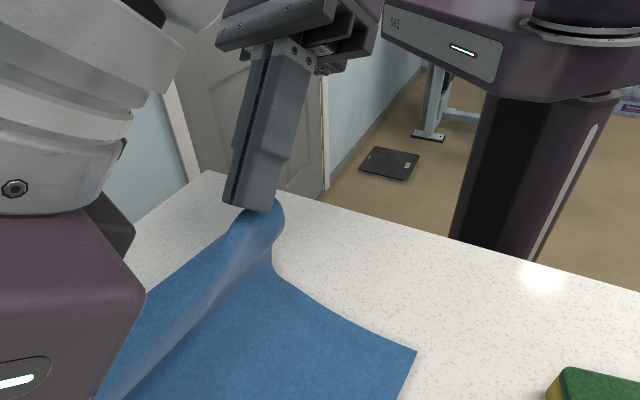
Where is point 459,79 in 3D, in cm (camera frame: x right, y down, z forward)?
(129.3, -111.7, 325.5)

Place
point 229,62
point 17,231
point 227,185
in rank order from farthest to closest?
point 229,62
point 227,185
point 17,231

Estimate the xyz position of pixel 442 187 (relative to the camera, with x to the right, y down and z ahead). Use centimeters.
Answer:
(67.6, -6.9, 194.0)

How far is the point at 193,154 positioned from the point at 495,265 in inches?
33.31

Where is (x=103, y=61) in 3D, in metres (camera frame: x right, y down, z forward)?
(-0.038, -0.024, 0.062)

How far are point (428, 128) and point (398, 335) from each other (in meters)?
2.237

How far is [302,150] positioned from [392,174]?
0.648 meters

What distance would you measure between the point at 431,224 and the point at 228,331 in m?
1.559

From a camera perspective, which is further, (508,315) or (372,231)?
(372,231)

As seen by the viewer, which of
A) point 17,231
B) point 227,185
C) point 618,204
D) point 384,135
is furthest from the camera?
point 384,135

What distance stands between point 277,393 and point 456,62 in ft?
1.660

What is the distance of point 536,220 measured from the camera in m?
0.790

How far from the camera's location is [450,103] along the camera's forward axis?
2.831m

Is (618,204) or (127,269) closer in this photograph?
(127,269)

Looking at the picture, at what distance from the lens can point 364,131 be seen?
234.2 centimetres

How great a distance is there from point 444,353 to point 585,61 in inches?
16.01

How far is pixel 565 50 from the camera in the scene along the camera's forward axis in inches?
16.23

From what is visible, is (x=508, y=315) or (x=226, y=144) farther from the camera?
(x=226, y=144)

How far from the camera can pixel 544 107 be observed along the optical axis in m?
0.690

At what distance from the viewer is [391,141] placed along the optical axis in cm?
236.6

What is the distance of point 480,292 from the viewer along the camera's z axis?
11.64 inches

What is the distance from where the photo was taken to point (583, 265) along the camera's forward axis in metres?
1.477

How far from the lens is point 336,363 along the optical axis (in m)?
0.249
